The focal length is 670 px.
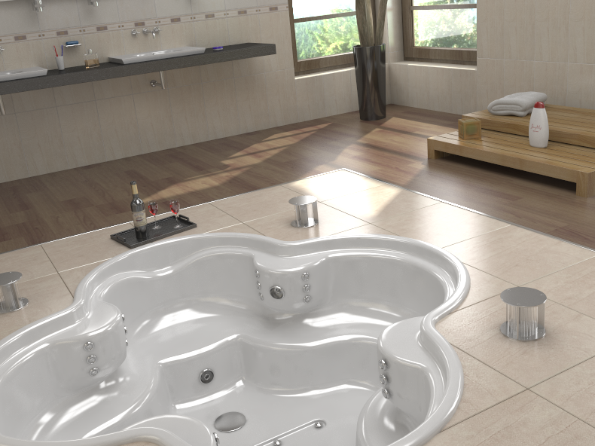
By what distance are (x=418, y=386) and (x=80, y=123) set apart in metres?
3.87

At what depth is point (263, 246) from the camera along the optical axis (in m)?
3.36

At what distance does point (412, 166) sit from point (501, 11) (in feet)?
5.53

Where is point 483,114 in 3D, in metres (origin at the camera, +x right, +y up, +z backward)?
(1.32, 0.77, -4.73)

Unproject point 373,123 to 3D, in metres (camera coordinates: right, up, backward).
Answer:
(0.67, 0.88, -5.88)

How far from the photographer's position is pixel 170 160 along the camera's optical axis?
5242mm

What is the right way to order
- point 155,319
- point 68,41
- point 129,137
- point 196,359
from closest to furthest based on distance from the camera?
point 196,359
point 155,319
point 68,41
point 129,137

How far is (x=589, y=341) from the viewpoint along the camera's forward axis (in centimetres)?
223

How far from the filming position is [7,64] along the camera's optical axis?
4879mm

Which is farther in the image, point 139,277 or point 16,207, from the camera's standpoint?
point 16,207

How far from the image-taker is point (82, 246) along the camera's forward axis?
140 inches

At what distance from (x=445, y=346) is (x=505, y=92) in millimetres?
3633

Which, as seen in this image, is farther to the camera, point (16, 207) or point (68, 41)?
point (68, 41)

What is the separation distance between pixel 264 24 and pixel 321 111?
992 mm

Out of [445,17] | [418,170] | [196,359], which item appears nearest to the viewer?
[196,359]

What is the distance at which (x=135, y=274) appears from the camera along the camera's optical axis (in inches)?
132

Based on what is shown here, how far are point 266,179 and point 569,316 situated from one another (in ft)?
8.06

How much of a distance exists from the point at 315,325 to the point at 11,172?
3033 mm

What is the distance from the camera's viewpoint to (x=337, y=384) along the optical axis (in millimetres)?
3226

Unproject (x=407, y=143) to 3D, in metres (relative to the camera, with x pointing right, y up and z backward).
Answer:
(0.83, 0.60, -5.06)

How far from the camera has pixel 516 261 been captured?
9.43ft

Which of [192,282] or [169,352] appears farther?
[192,282]

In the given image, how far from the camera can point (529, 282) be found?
268 centimetres
